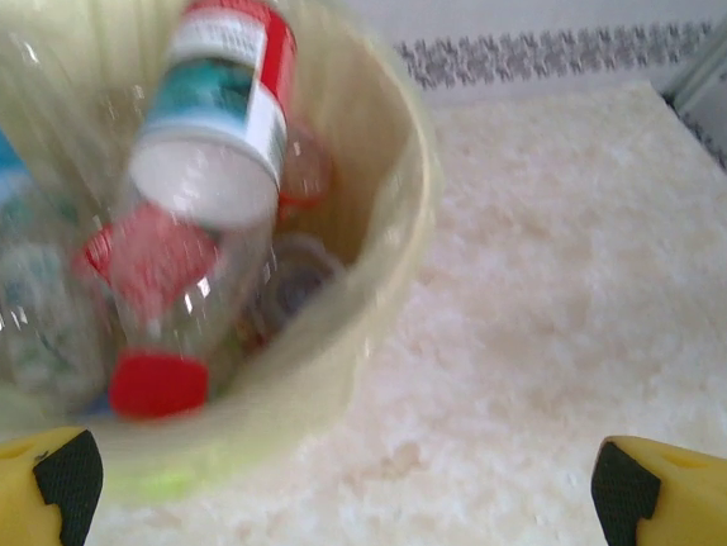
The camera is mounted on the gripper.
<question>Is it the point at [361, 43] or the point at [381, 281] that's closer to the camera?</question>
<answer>the point at [381, 281]</answer>
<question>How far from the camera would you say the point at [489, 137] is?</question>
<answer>Roughly 68.2 cm.</answer>
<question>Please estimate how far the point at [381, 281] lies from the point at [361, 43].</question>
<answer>They're about 17.1 cm apart.</answer>
